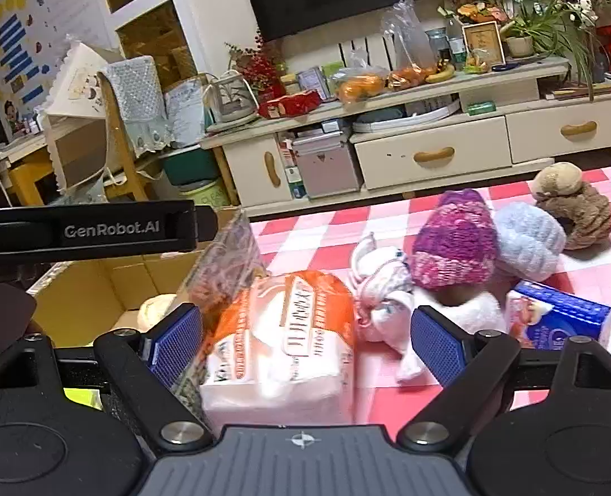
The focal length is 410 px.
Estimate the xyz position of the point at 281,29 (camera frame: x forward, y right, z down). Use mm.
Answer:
(1498, -98, -857)

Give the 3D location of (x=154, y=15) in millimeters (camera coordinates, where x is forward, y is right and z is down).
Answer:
(1668, -717, -1076)

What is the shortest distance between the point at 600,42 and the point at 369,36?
90.9 cm

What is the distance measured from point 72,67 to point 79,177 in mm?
472

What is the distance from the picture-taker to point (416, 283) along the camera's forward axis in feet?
0.930

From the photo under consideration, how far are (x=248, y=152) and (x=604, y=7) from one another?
4.888 ft

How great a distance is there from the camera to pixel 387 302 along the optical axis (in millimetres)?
286

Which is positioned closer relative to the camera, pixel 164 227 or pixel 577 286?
pixel 164 227

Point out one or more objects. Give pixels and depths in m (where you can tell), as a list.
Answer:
- tissue pack [280,349]
- box [106,288]: 0.455 m

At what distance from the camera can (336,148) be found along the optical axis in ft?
4.639

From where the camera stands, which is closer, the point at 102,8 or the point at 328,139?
the point at 328,139

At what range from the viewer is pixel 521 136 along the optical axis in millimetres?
1203

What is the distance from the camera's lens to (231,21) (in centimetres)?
157.6

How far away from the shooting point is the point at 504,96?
47.24 inches

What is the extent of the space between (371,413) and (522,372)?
0.196 m

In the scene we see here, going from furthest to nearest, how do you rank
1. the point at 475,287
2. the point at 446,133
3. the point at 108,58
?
the point at 108,58 → the point at 446,133 → the point at 475,287

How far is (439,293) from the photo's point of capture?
280mm

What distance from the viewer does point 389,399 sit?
0.271 metres
